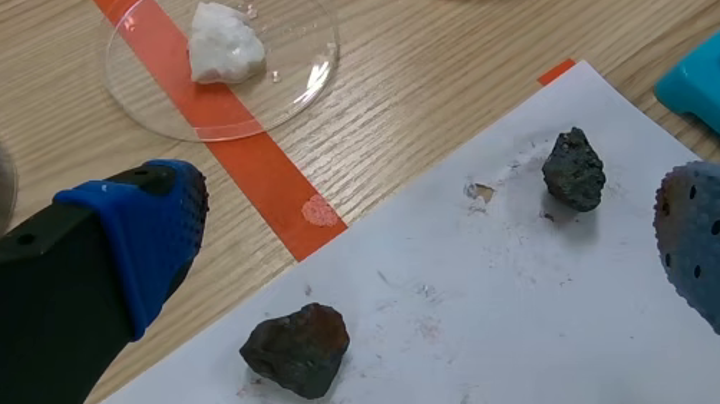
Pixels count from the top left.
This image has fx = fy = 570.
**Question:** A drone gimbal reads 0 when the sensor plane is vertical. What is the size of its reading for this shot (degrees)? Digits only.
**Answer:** 62

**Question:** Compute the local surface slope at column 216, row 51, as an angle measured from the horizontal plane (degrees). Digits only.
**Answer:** 26

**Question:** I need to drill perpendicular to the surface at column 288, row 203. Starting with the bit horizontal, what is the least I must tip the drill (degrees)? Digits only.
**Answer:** 90

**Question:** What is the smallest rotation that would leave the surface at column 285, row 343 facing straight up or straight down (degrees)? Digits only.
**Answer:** 25

